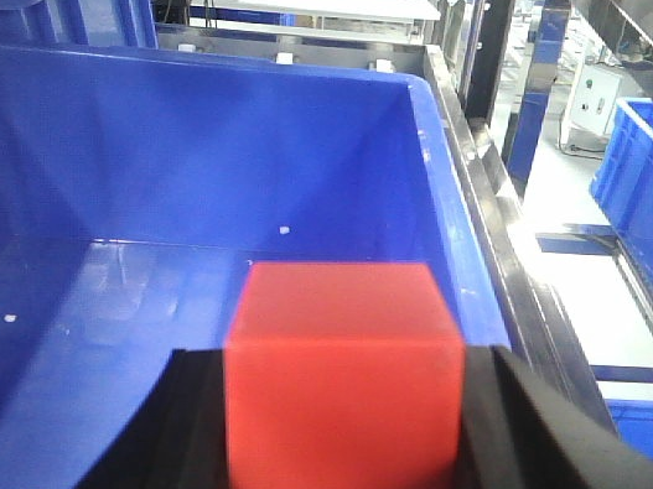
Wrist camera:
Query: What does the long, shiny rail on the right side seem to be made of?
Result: Metal
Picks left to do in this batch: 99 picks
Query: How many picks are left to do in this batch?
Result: There are 99 picks left to do in this batch.
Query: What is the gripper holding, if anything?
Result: The gripper is holding a red block.
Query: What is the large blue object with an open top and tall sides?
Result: A blue bin
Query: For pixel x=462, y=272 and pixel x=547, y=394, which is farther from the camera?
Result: pixel x=462, y=272
